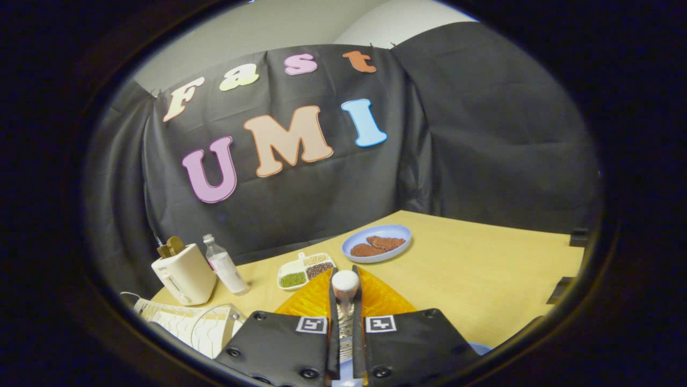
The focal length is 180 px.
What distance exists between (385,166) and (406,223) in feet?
1.222

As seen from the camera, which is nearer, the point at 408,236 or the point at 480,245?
the point at 480,245

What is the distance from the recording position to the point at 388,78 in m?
0.819

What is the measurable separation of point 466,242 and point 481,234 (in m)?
0.054

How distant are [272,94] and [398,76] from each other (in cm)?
76.3

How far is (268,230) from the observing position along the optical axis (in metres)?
0.725

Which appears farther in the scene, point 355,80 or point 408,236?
point 355,80

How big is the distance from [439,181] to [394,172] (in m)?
0.313

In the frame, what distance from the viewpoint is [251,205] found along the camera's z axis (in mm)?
692

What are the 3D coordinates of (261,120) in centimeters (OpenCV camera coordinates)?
(-39.1, -42.6, 65.9)

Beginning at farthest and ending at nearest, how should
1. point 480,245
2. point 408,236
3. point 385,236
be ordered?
point 385,236
point 408,236
point 480,245

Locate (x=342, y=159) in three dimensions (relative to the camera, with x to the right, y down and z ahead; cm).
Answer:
(-2.1, -22.0, 79.2)

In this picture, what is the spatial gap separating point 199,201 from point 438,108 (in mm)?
1345

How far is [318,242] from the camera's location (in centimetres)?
79.7

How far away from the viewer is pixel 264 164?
0.692 m

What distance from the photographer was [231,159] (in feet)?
2.098

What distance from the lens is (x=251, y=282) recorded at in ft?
1.331

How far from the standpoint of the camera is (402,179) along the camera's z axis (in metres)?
0.855

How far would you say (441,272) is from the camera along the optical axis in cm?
28.3

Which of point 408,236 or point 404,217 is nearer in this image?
point 408,236

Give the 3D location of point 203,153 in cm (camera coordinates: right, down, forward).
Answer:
(-66.4, -25.3, 58.3)

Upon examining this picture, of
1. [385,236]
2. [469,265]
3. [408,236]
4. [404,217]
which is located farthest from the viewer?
[404,217]

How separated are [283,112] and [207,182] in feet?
1.683
